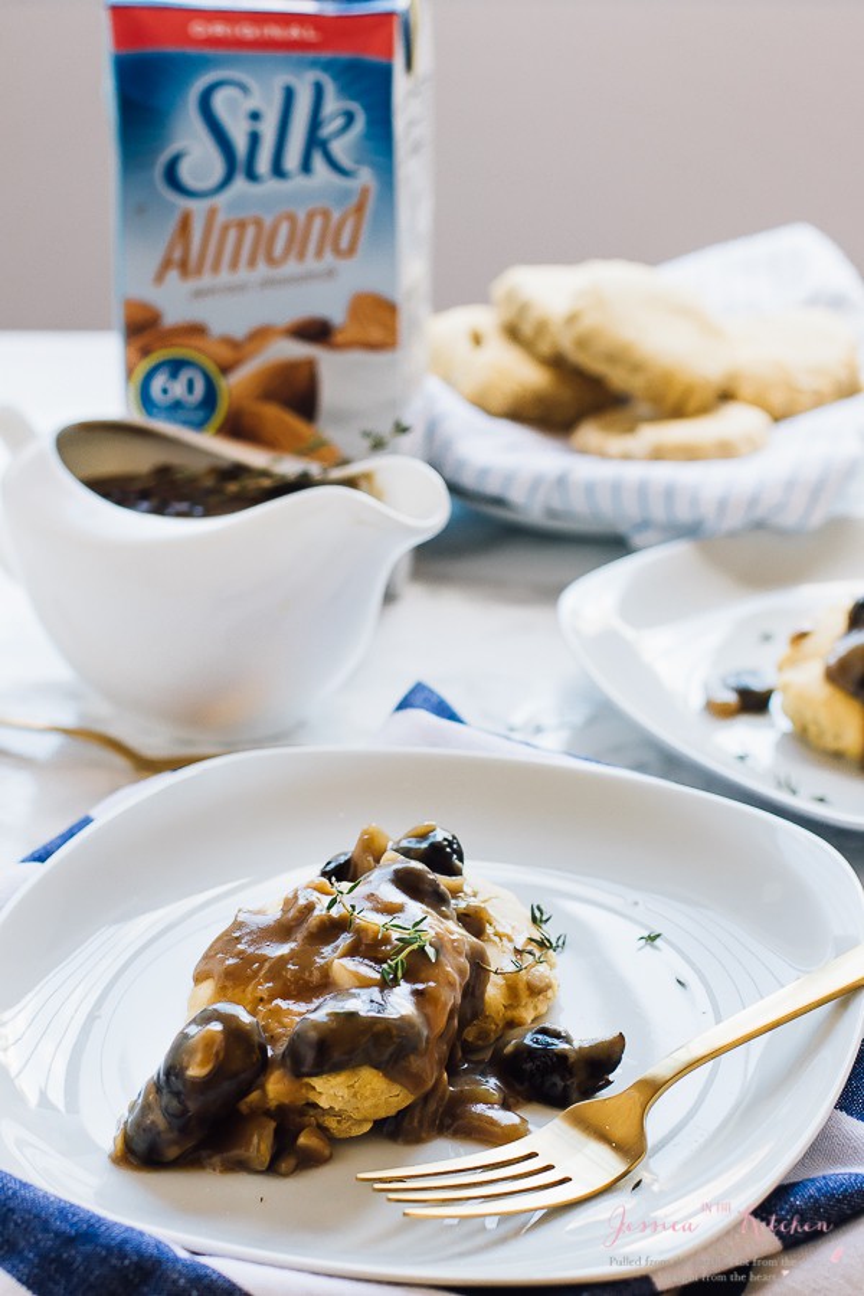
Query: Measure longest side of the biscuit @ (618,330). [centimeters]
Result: 7.8 centimeters
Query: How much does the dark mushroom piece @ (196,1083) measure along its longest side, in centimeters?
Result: 3.4 centimeters
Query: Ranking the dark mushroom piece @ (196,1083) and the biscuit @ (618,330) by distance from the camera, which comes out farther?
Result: the biscuit
